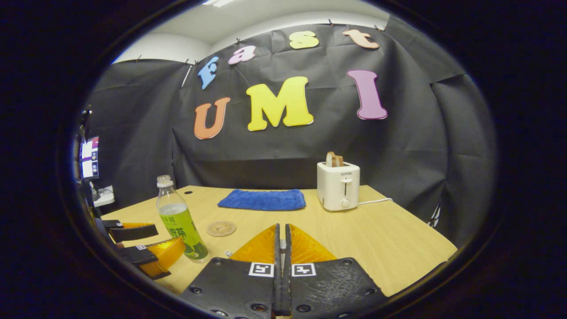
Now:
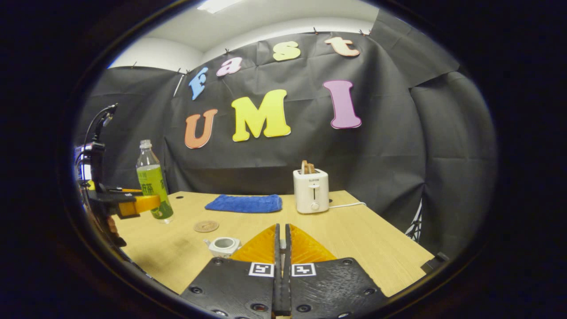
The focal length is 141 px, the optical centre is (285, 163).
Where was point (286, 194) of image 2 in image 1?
[308, 189]
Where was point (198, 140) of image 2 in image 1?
[209, 130]
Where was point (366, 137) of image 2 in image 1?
[391, 130]
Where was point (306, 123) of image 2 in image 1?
[330, 112]
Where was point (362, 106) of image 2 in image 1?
[386, 98]
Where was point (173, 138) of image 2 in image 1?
[182, 129]
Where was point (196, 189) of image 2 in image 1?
[206, 183]
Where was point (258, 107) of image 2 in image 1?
[276, 94]
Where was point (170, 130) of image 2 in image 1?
[178, 121]
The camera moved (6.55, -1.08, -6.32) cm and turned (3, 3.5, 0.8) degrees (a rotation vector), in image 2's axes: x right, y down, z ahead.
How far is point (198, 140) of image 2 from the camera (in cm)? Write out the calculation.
Same point in image 1: (209, 130)
Lens distortion: too large to triangulate
Estimated depth: about 86.6 cm
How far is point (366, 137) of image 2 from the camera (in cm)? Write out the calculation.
Same point in image 1: (391, 130)
Lens distortion: too large to triangulate
Estimated depth: about 62.2 cm
